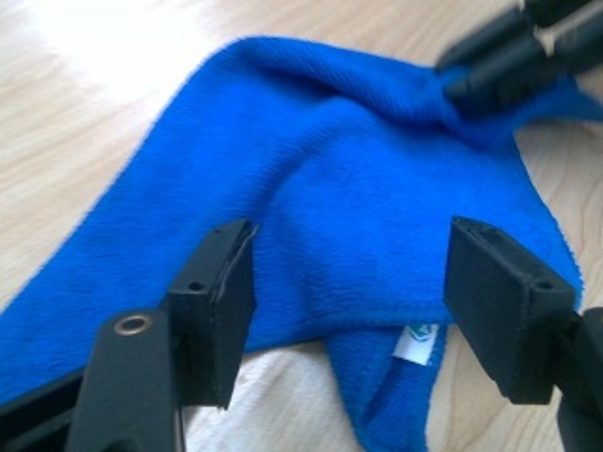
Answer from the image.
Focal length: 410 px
- Estimate how far from the lens pixel (159, 226) is.
1. 0.05 m
2. 0.09 m
3. 0.03 m
4. 0.16 m
- 4.
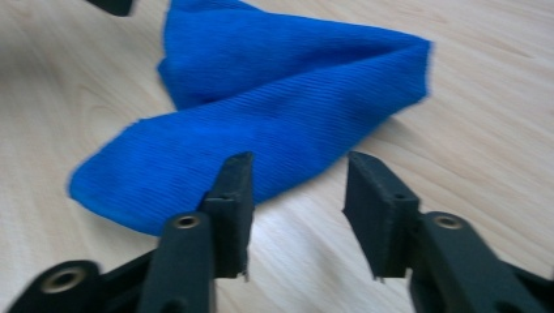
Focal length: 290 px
- Estimate how far from the lens pixel (545, 201) is.
1. 0.26 m
2. 0.09 m
3. 0.46 m
4. 0.15 m
- 4.
